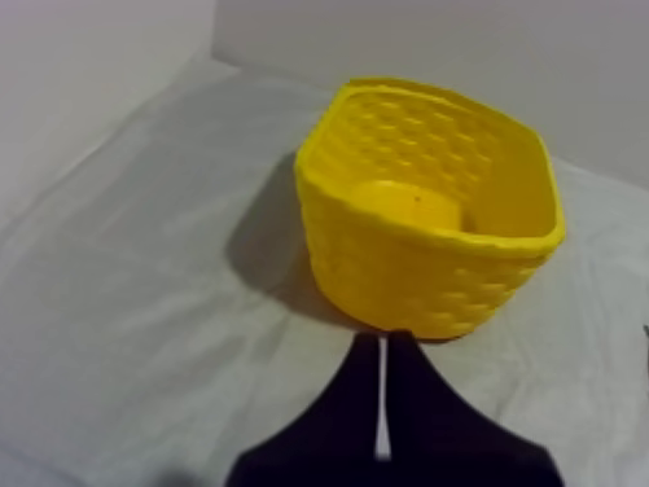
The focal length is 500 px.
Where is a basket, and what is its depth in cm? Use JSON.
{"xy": [441, 206], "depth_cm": 51.4}
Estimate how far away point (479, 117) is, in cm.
47.2
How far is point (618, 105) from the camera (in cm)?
62.1
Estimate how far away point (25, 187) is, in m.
0.38
